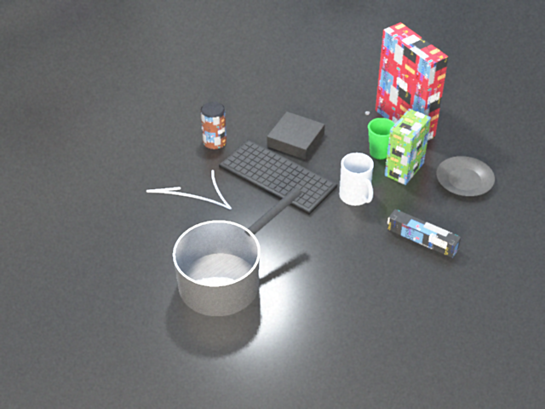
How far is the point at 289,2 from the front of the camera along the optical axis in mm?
3009

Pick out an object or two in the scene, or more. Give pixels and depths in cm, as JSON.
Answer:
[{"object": "cup", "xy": [379, 137], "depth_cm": 239.4}]

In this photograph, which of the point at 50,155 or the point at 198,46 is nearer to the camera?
the point at 50,155

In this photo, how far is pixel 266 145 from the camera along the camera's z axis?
2504 mm

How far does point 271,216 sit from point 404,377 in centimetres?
48.8

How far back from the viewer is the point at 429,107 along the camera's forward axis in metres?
2.415

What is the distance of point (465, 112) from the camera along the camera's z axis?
2602mm

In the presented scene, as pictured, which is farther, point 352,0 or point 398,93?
point 352,0

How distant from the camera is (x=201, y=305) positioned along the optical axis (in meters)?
2.066

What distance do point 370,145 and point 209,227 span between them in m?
0.558

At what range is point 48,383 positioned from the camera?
1.958 meters

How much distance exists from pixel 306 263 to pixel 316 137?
436 millimetres

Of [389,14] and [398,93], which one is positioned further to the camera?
[389,14]

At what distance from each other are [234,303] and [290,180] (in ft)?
1.490

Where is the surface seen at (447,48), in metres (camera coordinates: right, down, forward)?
(0.551, -0.489, 2.819)

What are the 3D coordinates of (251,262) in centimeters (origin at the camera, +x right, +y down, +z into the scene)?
(-5.1, 14.0, 217.7)

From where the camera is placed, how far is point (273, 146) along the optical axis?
248.8 cm

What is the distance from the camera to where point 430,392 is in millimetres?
1939
